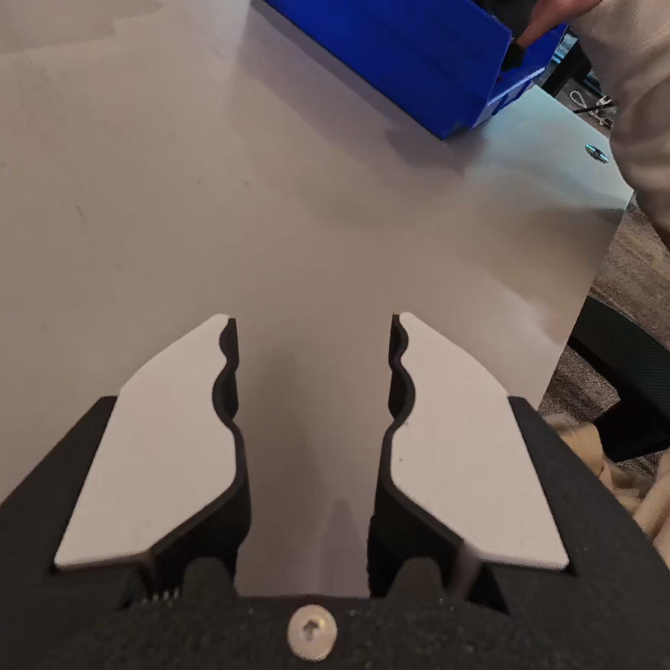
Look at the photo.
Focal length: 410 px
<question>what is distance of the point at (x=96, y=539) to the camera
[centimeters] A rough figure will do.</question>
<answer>6 cm.</answer>
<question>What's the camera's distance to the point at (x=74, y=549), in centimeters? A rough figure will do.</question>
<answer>6 cm.</answer>
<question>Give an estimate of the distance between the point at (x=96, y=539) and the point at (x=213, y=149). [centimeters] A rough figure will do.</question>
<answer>29 cm.</answer>
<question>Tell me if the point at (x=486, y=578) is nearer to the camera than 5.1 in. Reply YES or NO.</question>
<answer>YES.</answer>
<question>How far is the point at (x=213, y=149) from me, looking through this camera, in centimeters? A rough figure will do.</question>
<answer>29 cm.</answer>
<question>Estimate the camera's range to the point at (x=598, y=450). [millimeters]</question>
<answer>368 mm.</answer>
